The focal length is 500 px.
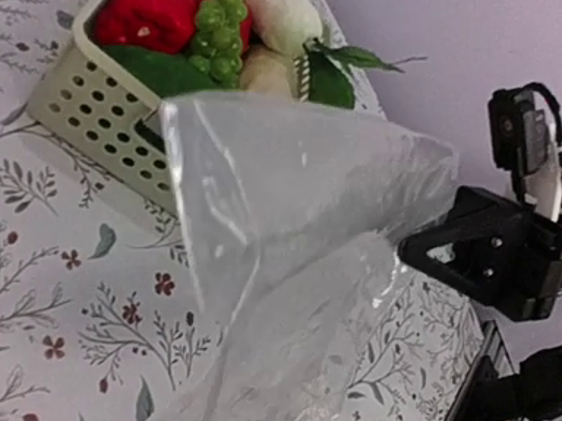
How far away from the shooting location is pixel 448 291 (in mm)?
692

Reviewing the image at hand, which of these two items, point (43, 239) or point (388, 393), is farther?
point (388, 393)

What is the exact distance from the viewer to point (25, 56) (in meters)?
0.30

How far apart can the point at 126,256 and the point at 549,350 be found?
0.53 meters

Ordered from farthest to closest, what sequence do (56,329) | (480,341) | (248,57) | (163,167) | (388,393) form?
(480,341) → (388,393) → (248,57) → (163,167) → (56,329)

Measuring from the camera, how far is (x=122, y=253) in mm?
307

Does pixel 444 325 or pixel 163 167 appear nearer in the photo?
pixel 163 167

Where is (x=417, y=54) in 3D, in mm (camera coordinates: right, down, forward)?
(227, -262, 787)

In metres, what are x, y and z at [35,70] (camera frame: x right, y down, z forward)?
(-0.168, -0.096, 0.305)

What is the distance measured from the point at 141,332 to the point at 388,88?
660 mm

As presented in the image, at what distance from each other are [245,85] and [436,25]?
1.625ft

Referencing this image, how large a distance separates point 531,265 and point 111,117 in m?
0.28

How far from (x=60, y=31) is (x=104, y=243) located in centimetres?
16.7

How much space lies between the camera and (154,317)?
305mm

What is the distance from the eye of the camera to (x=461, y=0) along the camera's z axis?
2.399ft

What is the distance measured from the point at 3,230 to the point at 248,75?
0.780 ft

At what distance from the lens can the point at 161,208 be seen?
1.142 ft

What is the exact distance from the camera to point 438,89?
780 millimetres

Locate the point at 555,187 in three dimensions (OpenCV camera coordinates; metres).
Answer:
(0.179, -0.016, 0.293)

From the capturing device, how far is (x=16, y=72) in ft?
0.96

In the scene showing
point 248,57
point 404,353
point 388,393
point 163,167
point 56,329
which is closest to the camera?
point 56,329

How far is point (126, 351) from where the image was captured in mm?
280

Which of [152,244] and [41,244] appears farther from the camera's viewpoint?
[152,244]
